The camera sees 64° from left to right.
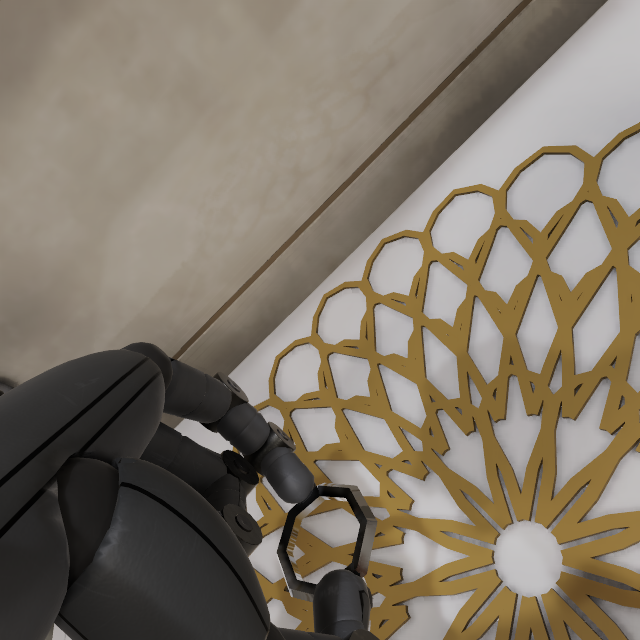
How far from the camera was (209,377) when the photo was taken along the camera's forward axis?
0.458 feet

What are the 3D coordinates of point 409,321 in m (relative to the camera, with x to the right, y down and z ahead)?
(0.045, 0.001, 0.261)

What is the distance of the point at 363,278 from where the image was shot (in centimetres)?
30.1

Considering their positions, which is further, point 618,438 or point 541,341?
point 541,341

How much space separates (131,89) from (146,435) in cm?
24.9

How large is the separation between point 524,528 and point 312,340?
0.161m

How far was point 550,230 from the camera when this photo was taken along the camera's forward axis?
0.743ft

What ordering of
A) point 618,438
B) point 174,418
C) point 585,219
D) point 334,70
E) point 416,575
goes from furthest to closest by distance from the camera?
point 174,418
point 334,70
point 585,219
point 416,575
point 618,438

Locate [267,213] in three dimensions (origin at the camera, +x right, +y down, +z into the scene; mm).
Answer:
(-36, -72, 348)

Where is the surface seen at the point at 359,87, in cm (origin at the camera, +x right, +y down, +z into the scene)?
(2.4, -14.2, 31.4)

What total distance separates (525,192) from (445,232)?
4.4 centimetres

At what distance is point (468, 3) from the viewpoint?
30.1 cm

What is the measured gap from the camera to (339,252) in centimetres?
38.2

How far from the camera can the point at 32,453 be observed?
7.0 cm

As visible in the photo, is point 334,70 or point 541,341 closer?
point 541,341

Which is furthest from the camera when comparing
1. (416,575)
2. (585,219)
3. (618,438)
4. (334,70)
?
(334,70)

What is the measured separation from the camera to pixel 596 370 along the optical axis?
0.183 m

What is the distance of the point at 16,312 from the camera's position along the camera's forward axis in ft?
1.130

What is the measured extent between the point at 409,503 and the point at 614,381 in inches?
3.54

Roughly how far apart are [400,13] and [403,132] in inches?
2.71

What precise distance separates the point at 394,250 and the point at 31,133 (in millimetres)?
212

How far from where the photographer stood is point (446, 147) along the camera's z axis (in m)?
0.353

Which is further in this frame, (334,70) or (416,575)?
(334,70)
